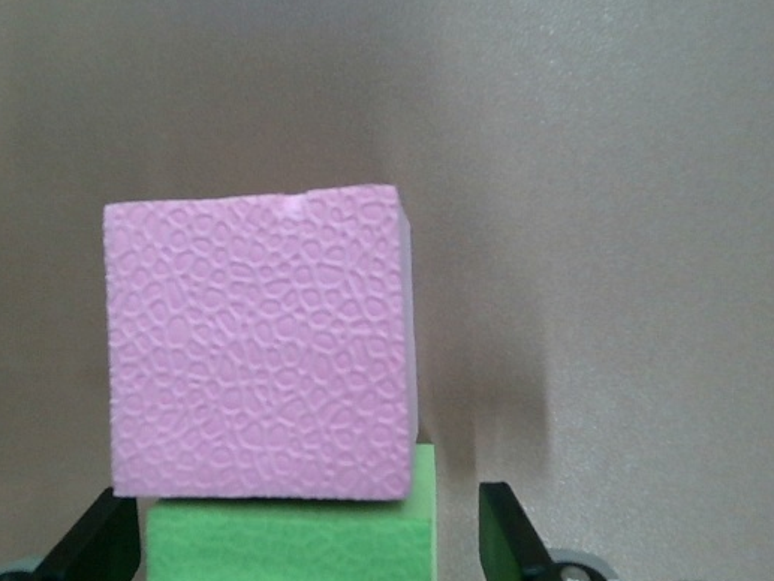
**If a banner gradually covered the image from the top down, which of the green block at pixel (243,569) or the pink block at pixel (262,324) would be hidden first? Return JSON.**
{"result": "the pink block"}

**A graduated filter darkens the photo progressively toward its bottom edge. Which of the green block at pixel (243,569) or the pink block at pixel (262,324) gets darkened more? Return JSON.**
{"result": "the green block"}

